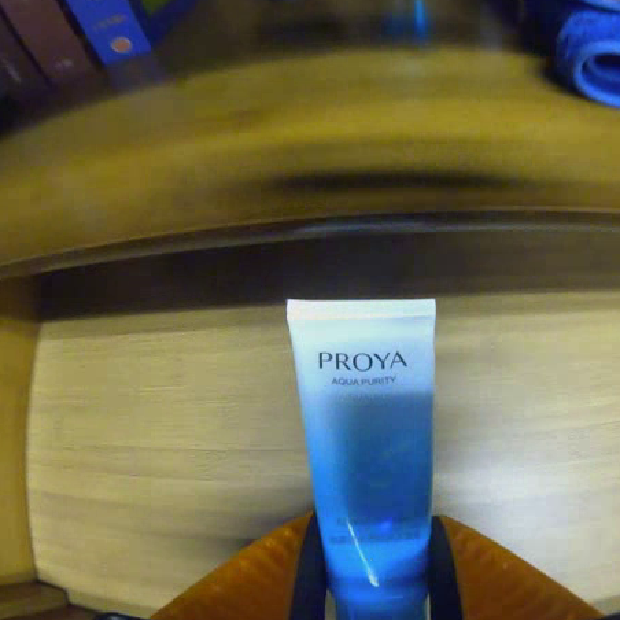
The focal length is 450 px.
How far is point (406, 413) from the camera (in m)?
0.107
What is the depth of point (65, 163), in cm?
16.4
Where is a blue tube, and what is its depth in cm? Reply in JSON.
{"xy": [361, 339], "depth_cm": 10.1}
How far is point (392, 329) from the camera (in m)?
0.100
